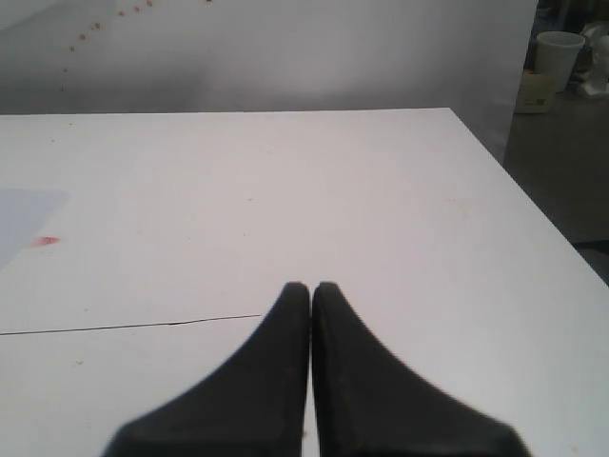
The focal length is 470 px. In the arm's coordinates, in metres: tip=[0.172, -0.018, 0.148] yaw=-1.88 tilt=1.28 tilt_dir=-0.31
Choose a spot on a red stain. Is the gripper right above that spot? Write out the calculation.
Red stain: at (45, 240)
Spot straight below the gripper: below the picture
Offset right in the picture ≈ -0.225 m
Offset up in the picture ≈ 0.244 m
Picture right, in the arm's axes = (cos(yaw), sin(yaw)) = (cos(-1.88), sin(-1.88)) = (-0.304, -0.953)
Picture up, in the arm's axes = (-sin(yaw), cos(yaw)) = (0.953, -0.304)
Move = offset right × picture right + offset up × picture up = -0.225 × (-0.304, -0.953) + 0.244 × (0.953, -0.304) = (0.301, 0.140) m
Target = tip + move = (0.172, -0.018) + (0.301, 0.140) = (0.473, 0.122) m
Length of the move = √(0.301² + 0.140²) = 0.332 m
Lined up (within 0.02 m)? 0.332 ≥ 0.02, so no
